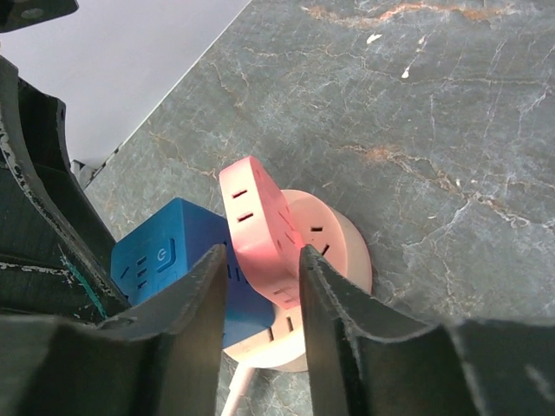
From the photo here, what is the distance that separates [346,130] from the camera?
252 millimetres

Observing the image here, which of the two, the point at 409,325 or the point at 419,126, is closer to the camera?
the point at 409,325

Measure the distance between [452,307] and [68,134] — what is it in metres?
0.533

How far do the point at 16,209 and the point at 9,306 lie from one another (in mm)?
40

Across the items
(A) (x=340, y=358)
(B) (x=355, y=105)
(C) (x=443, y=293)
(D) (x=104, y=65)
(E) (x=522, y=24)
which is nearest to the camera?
(A) (x=340, y=358)

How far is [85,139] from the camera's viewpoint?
0.533 meters

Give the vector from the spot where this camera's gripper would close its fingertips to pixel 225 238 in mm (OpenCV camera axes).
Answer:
(-20, -2, 37)

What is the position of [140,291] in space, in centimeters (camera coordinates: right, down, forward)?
(-6.4, 3.9, 17.2)

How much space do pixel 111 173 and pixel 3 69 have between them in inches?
13.24

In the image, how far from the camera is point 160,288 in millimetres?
164

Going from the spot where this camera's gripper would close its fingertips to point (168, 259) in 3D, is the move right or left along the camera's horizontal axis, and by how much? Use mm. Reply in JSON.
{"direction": "left", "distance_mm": 43}

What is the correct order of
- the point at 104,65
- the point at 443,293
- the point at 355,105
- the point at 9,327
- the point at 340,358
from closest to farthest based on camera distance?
the point at 9,327 → the point at 340,358 → the point at 443,293 → the point at 355,105 → the point at 104,65

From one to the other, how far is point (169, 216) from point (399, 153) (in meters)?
0.134

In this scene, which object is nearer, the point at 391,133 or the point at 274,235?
the point at 274,235

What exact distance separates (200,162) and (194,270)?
0.242 meters

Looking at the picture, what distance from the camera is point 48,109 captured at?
0.670 feet

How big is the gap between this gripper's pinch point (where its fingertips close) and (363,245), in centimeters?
7.6

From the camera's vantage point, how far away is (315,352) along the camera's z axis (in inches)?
4.07

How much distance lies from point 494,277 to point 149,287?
0.155m

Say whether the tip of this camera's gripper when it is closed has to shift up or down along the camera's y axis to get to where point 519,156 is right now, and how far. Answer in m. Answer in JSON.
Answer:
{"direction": "up", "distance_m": 0.042}

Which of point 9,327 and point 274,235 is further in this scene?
point 274,235

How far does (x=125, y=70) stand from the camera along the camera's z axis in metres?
0.484

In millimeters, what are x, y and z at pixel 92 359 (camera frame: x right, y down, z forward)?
(-21, 17, 42)

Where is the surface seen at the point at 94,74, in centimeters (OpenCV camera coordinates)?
(-23.6, -17.3, 47.5)

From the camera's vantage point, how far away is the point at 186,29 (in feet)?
1.553

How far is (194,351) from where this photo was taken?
0.083 metres

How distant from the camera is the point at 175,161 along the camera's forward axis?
1.211ft
